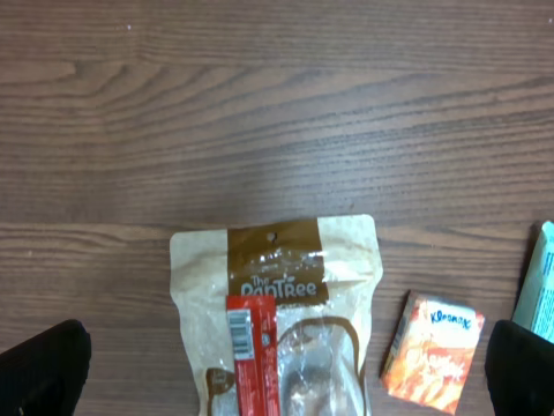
Q1. What's the distance to the spot at <302, 64> from the camera position?
[1] 62.4 cm
[2] 28.8 cm
A1. 2

Q2. What distance separates the spot at <292, 64> from the camera?
[1] 44.3 cm
[2] 18.7 cm
[3] 68.3 cm
[4] 28.8 cm
A2. 4

Q3. does the spot at <27, 71> sit closer to the lens than the spot at <496, 391> does
[1] Yes
[2] No
A3. 2

